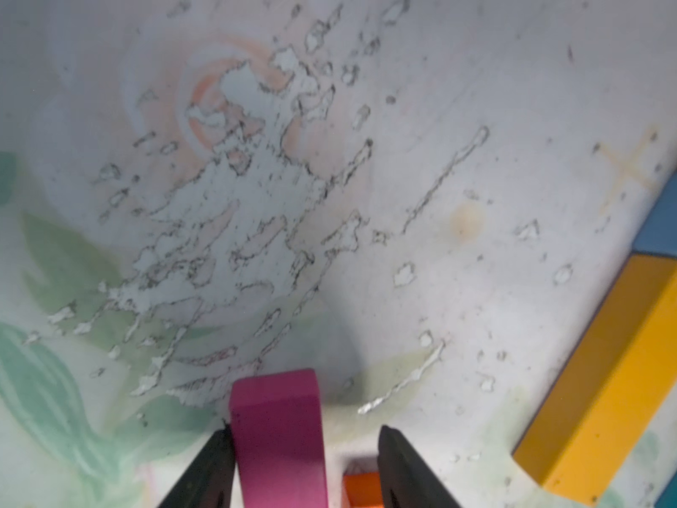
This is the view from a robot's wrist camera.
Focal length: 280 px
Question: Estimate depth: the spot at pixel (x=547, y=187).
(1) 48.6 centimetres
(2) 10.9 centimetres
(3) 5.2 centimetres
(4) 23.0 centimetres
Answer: (2) 10.9 centimetres

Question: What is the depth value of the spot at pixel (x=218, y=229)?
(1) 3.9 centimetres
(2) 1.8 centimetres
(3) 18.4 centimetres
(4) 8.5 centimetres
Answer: (4) 8.5 centimetres

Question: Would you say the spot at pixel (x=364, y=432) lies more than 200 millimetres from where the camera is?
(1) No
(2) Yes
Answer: (1) No

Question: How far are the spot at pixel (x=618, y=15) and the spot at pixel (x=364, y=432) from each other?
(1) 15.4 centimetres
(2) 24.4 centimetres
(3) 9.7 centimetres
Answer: (1) 15.4 centimetres

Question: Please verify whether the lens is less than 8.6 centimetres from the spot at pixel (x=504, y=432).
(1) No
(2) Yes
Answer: (1) No

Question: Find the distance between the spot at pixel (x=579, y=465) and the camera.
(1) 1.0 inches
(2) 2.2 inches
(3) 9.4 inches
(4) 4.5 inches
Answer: (4) 4.5 inches

